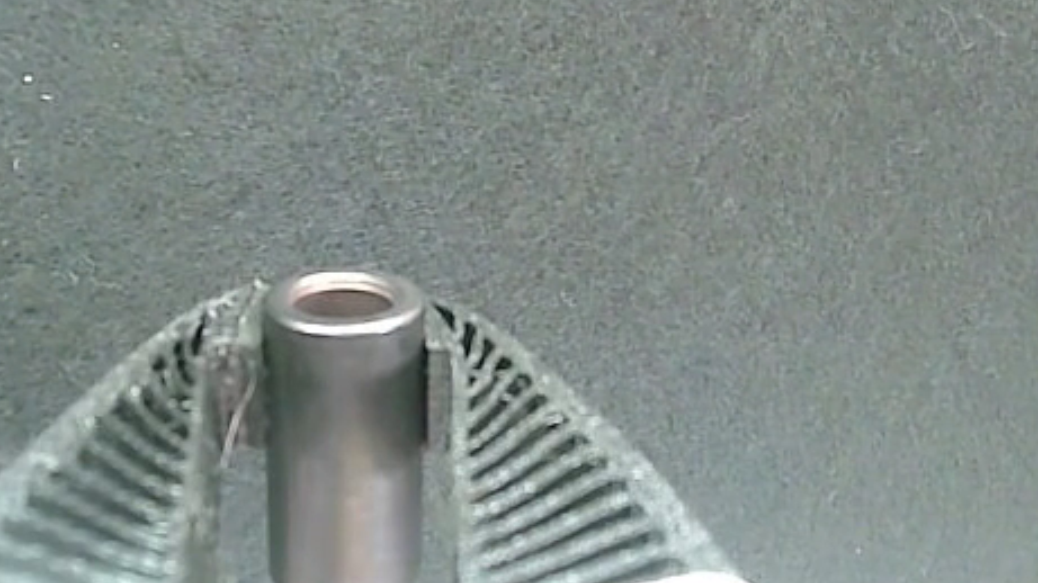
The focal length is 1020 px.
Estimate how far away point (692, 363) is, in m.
0.22
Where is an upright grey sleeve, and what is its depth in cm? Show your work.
Location: (343, 458)
Endpoints: (266, 443), (426, 443)
Apparent span = 426 − 266 = 160 px
True span ≈ 1.9 cm
Distance = focal length × true span ÷ apparent span = 1020 × 1.9 ÷ 160 = 12.1 cm
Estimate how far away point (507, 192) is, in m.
0.21
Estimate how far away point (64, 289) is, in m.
0.17
